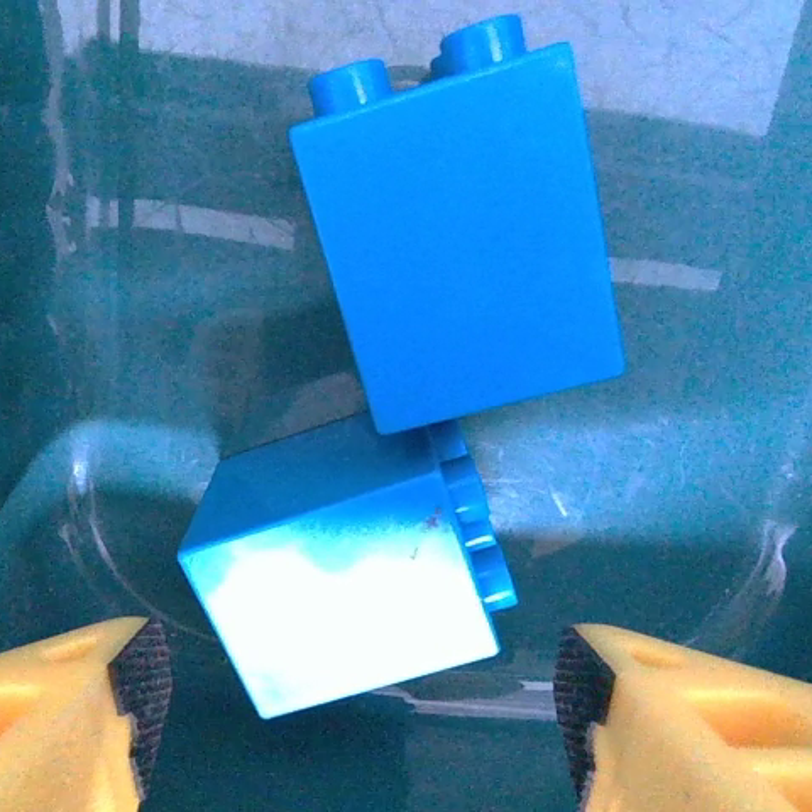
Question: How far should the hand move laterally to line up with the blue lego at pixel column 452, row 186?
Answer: 10 mm right

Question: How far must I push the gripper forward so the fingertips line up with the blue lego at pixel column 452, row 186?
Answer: approximately 10 mm

